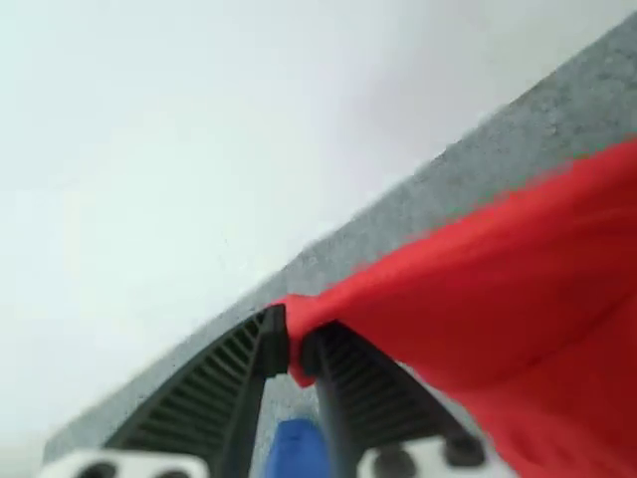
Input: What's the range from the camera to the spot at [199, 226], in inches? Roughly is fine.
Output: 14
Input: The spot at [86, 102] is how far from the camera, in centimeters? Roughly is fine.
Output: 25
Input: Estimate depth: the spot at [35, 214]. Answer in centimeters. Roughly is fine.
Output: 30
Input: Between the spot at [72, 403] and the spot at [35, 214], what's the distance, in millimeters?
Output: 272
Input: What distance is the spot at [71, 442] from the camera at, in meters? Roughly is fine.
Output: 0.47
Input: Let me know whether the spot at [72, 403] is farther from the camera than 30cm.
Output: Yep.
